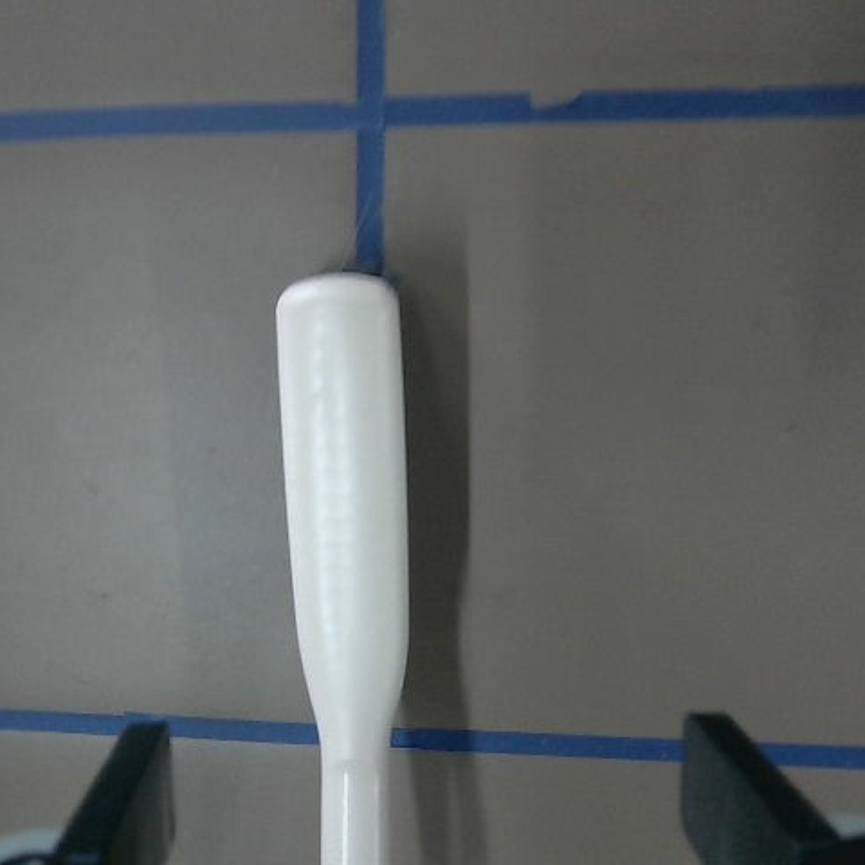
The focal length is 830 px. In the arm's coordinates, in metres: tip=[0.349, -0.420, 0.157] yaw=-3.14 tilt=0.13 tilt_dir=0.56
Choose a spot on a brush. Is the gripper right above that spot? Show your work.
Brush: at (345, 523)
Spot straight below the gripper: (439, 519)
Error right in the image ≈ -0.028 m
Error up in the image ≈ 0.013 m
Image right, in the arm's axes = (cos(yaw), sin(yaw)) = (cos(-3.14), sin(-3.14)) = (-1.000, -0.002)
Image up, in the arm's axes = (-sin(yaw), cos(yaw)) = (0.002, -1.000)
Move = error right × image right + error up × image up = -0.028 × (-1.000, -0.002) + 0.013 × (0.002, -1.000) = (0.028, -0.013) m
Goal = tip + move = (0.349, -0.420) + (0.028, -0.013) = (0.377, -0.433) m
Length of the move = √(0.028² + (-0.013)²) = 0.031 m
Lined up (within 0.02 m)? 0.031 ≥ 0.02, so no
